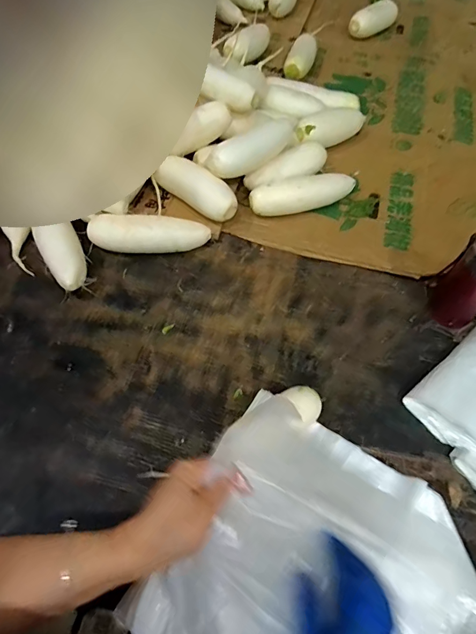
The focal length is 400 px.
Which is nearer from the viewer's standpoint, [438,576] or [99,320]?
[438,576]

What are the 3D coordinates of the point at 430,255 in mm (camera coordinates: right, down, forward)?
(324, -104, 670)

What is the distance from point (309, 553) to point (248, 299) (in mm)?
365

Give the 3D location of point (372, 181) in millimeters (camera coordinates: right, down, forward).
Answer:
(270, -272, 797)

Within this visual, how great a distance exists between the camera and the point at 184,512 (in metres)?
0.338

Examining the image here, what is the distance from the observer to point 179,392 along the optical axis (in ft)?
1.806

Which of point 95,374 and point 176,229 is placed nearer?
point 95,374

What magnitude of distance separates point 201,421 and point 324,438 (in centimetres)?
16.2

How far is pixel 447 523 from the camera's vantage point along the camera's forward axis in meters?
0.468

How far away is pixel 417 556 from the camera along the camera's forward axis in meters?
0.437

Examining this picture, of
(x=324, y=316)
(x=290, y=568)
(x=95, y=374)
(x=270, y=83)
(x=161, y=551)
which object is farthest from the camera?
(x=270, y=83)

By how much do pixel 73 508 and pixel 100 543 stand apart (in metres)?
0.177

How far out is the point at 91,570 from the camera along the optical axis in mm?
310

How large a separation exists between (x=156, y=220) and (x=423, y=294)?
457 mm

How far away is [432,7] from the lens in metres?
1.211

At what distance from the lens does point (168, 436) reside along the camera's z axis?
521 mm

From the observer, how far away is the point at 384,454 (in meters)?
0.525

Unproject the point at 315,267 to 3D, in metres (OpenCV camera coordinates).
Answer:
(0.133, -0.085, 0.682)

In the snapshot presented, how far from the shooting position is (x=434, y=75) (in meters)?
0.994

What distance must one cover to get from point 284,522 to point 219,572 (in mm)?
81

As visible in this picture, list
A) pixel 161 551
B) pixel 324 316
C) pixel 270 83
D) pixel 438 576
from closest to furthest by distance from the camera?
1. pixel 161 551
2. pixel 438 576
3. pixel 324 316
4. pixel 270 83

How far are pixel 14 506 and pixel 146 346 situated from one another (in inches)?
9.83

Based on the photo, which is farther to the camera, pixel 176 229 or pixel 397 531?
pixel 176 229
